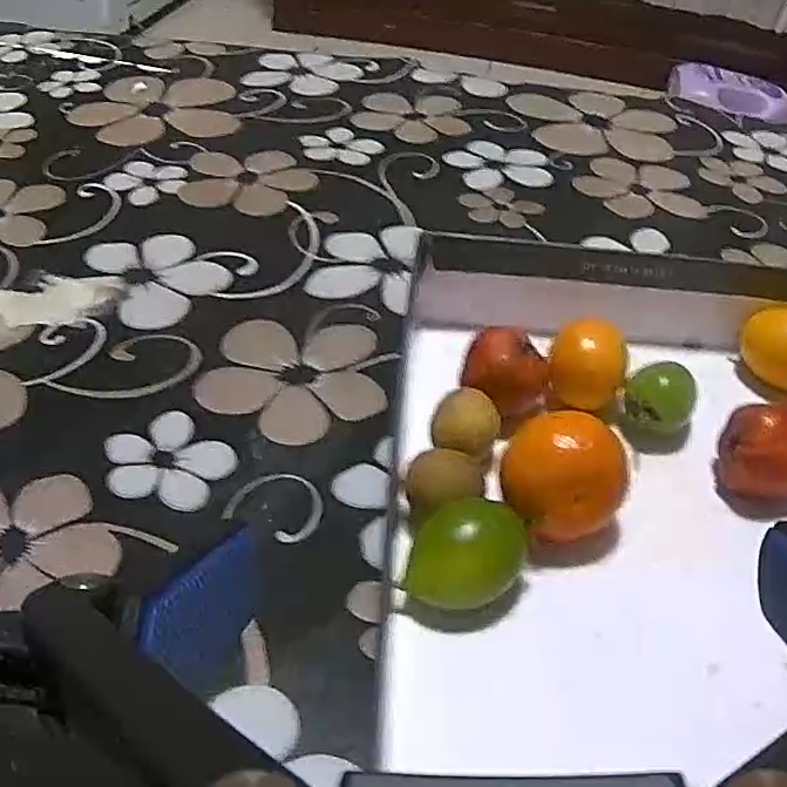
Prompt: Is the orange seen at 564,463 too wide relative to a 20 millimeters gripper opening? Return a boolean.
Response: true

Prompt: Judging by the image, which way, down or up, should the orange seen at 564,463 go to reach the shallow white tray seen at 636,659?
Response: down

